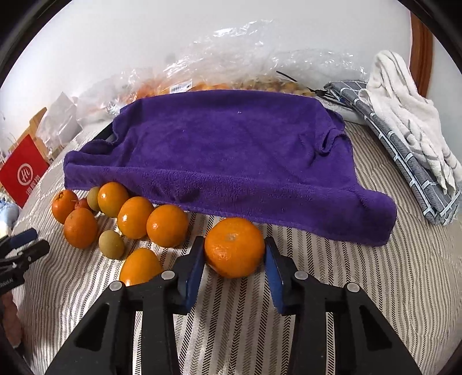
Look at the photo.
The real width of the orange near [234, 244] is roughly 3.7 centimeters.
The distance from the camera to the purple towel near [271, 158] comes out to 18.0 centimeters.
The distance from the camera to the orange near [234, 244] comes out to 10.1 centimeters.
